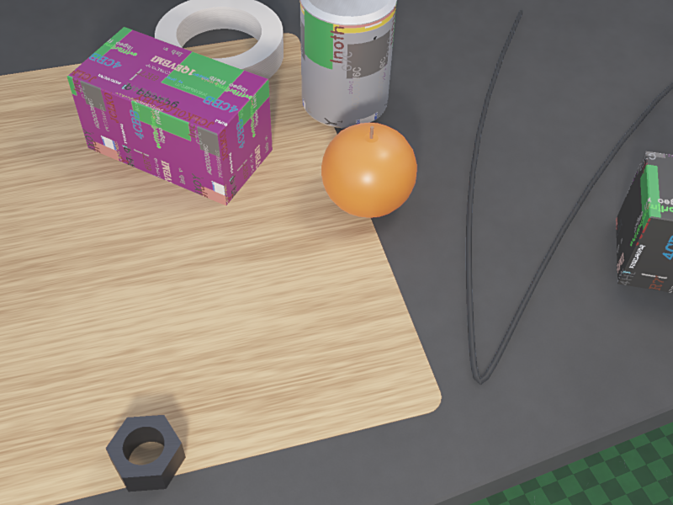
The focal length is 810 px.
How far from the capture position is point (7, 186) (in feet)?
2.086

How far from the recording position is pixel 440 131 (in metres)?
0.686

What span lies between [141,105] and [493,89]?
0.312m

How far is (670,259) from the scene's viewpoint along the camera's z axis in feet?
1.828

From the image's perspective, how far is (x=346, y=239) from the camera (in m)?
0.609

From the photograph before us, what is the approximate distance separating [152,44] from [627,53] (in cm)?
43.3

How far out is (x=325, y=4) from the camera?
0.608m

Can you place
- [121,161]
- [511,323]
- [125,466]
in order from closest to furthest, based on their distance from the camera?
[125,466]
[511,323]
[121,161]

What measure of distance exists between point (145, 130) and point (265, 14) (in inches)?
7.92

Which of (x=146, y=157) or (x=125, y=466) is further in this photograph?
(x=146, y=157)

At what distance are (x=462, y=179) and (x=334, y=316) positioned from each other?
0.168m

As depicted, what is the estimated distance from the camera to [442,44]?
2.497ft

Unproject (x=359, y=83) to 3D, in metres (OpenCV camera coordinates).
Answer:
(0.018, -0.133, 0.645)

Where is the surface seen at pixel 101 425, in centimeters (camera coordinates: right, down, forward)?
(-14.7, 10.8, 50.9)

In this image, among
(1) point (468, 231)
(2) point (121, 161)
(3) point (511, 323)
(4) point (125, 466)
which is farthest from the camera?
(2) point (121, 161)

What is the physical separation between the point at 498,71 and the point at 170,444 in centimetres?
44.5

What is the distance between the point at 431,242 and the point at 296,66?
230 millimetres

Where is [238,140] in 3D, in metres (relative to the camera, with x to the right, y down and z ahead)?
(-0.072, -0.083, 0.602)

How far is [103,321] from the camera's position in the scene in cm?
55.8

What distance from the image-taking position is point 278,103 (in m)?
0.703

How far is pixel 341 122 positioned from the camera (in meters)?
0.675

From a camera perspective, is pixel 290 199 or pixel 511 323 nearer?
pixel 511 323
